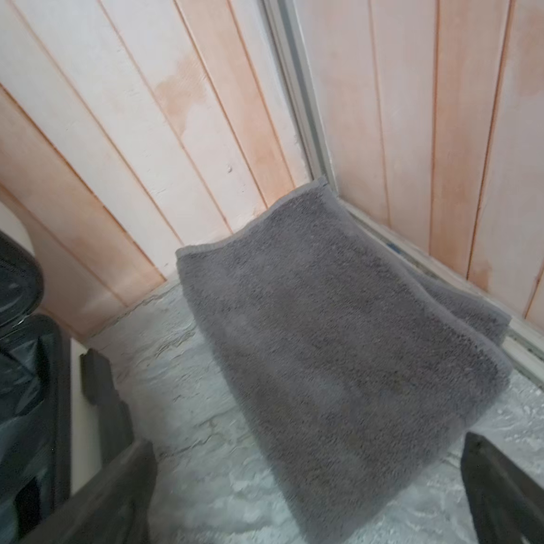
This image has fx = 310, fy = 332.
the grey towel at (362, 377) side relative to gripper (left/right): right
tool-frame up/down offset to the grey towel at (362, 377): down: 9.4 cm
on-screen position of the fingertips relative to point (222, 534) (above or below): above
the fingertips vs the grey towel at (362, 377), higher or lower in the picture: lower
